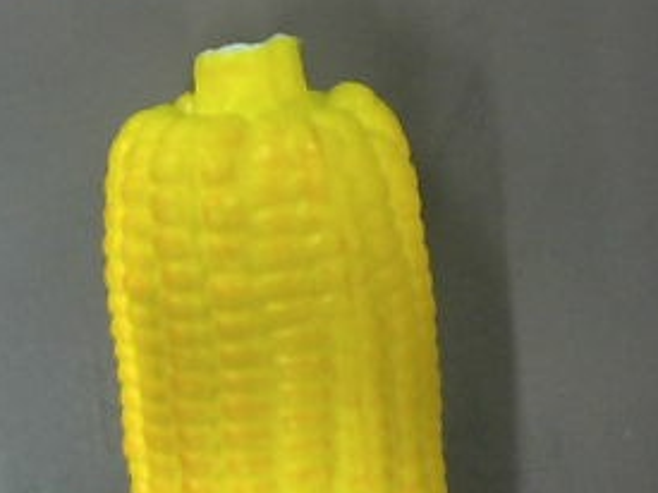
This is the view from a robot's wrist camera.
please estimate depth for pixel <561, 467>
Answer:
21.3 centimeters from the camera.
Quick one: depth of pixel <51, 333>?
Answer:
Approximately 20.5 centimeters.
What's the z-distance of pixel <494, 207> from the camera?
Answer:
Looks like 20.4 centimeters.
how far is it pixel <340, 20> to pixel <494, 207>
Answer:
4.4 centimeters or so.
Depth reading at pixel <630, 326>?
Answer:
It's about 20.9 centimeters away.
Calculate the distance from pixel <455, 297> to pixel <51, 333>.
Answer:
roughly 7.4 centimeters
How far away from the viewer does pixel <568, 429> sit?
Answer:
Approximately 21.2 centimeters.
